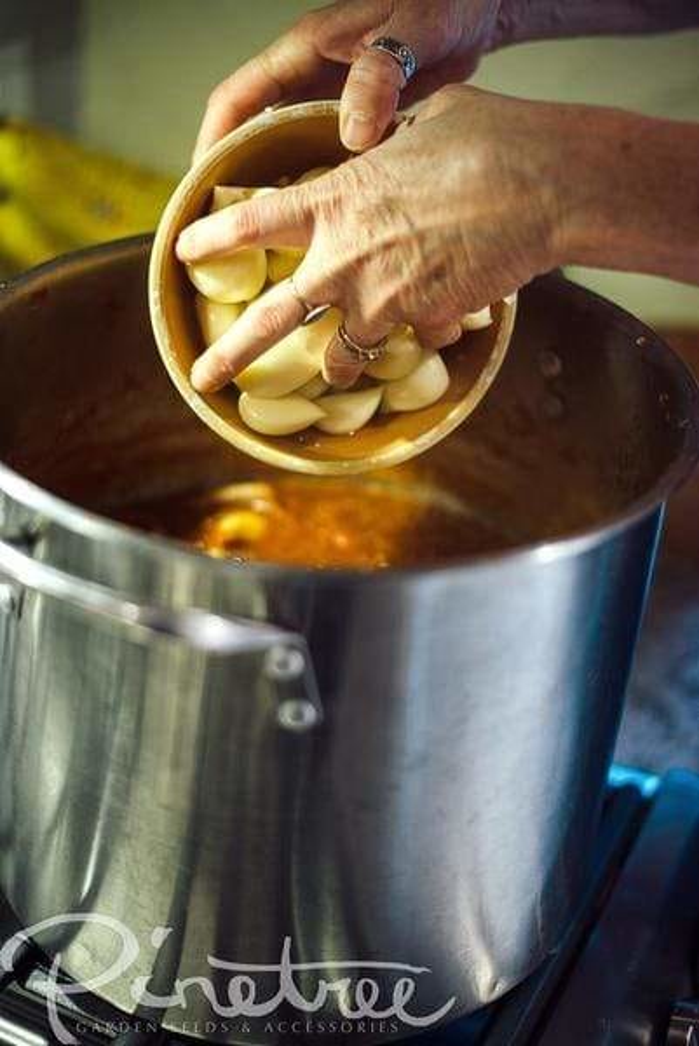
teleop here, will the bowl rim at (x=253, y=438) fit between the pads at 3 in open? no
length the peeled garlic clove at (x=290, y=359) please 1.8 in
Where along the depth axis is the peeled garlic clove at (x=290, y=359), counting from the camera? 32.8 in
